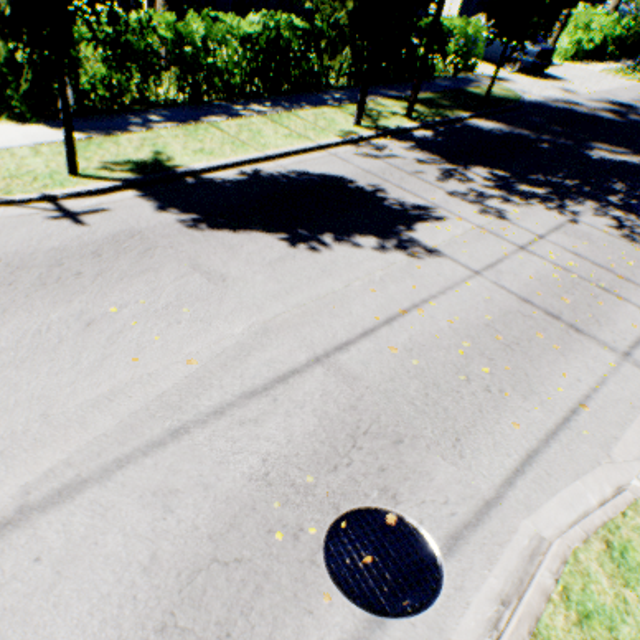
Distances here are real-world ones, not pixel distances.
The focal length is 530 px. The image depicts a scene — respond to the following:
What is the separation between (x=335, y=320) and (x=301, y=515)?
3396mm

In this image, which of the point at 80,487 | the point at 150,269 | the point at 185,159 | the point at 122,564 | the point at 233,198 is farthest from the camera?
the point at 185,159

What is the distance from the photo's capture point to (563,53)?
30.7 metres

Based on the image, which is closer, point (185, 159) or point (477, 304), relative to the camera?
point (477, 304)

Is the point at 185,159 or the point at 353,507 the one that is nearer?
the point at 353,507

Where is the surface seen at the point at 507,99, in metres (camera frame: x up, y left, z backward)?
(7.74, -6.68, -21.02)

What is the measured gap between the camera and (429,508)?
17.4 ft

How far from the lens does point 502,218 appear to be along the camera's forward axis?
39.5 feet

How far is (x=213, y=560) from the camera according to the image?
432cm

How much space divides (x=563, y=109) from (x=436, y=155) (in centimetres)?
996

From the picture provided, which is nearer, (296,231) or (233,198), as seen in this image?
(296,231)

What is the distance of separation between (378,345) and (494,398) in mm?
1665

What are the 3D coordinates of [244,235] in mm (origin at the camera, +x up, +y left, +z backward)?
(1391, 1312, -9290)

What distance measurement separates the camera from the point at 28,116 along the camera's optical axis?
10.9m

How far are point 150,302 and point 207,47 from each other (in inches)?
346

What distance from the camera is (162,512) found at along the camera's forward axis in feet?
15.1

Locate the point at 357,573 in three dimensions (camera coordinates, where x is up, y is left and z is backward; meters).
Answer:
(-2.29, -0.33, -4.50)

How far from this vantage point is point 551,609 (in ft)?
14.8

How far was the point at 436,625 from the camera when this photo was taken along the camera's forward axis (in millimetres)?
4248

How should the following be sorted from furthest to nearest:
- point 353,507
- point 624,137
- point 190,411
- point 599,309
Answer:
point 624,137, point 599,309, point 190,411, point 353,507

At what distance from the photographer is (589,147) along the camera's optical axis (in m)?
18.1

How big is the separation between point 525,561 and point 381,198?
8.27 metres

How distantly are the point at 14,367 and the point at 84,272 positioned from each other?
2.10m
